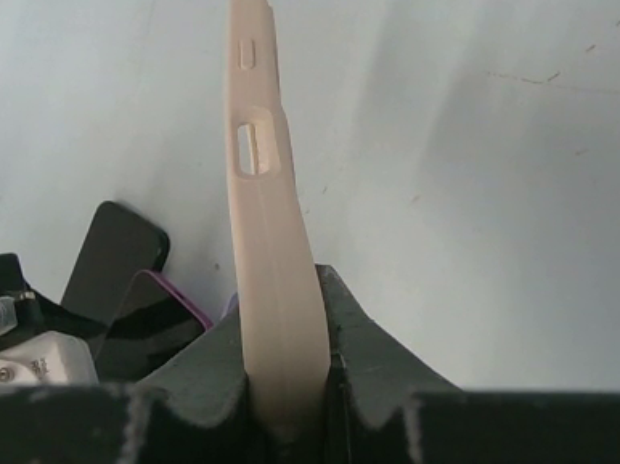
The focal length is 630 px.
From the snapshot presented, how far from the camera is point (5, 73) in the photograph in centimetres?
55.3

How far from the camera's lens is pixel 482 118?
300 millimetres

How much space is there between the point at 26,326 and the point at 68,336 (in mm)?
15

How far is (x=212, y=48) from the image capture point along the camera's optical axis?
1.340 feet

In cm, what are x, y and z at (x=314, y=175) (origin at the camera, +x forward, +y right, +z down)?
(35.1, 0.2, -3.2)

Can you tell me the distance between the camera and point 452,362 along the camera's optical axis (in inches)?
11.58

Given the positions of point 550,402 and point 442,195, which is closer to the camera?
point 550,402

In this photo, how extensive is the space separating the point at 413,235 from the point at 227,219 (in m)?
0.124

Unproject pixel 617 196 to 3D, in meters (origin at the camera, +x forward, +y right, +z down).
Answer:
(0.263, 0.129, -0.015)

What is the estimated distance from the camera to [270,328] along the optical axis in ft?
0.304

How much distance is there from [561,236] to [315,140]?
0.143m

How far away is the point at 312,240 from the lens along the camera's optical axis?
34.6cm

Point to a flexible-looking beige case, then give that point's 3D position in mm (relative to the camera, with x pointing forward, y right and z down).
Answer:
(265, 170), at (120, -8, -12)

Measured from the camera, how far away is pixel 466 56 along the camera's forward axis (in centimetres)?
30.8

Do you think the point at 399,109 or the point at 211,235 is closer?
the point at 399,109

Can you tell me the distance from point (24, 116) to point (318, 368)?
1.686 feet

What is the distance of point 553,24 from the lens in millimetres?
286

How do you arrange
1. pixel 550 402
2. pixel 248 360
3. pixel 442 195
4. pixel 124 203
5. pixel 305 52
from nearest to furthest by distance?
pixel 550 402, pixel 248 360, pixel 442 195, pixel 305 52, pixel 124 203
